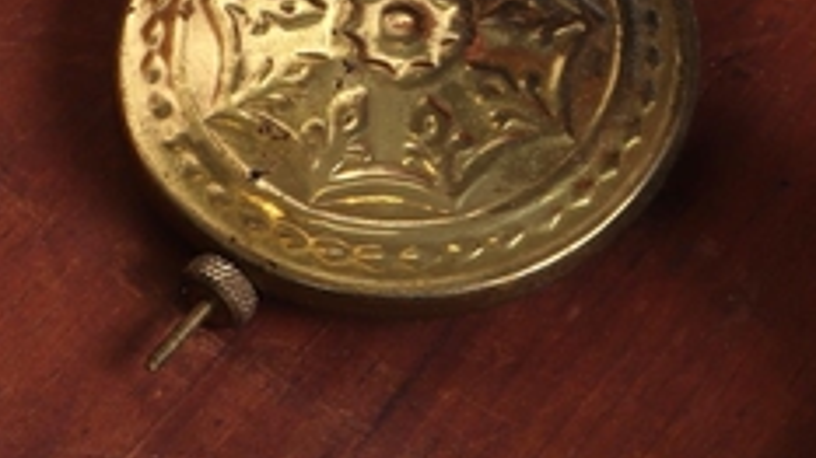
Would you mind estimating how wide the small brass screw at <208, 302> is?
7 mm
